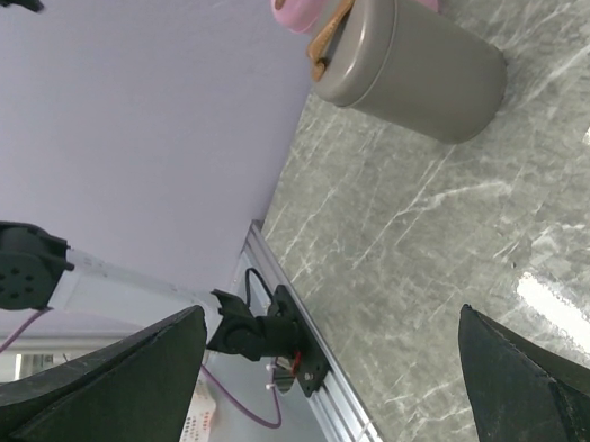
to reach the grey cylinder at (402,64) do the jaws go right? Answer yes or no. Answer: Yes
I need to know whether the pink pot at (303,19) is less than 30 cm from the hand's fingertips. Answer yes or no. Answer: No
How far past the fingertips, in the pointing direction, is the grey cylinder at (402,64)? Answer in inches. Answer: Estimated 10.6 in.
